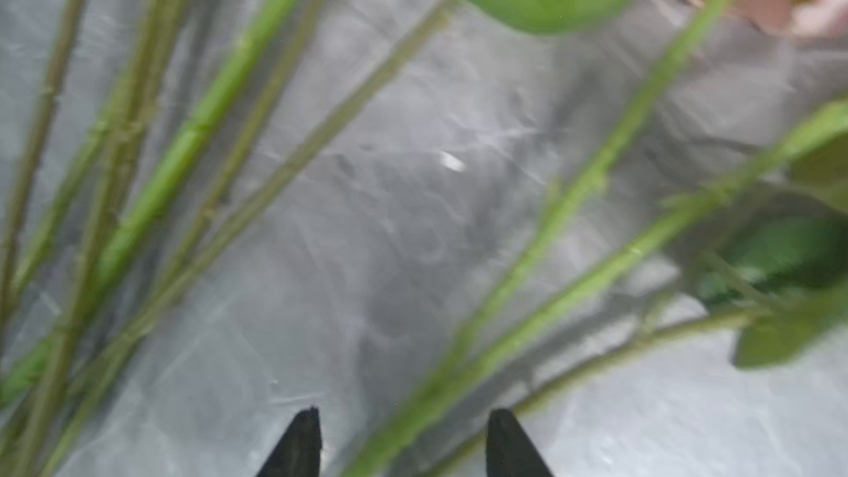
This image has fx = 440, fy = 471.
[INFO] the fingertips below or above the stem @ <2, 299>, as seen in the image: below
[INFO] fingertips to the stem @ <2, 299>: 120 millimeters
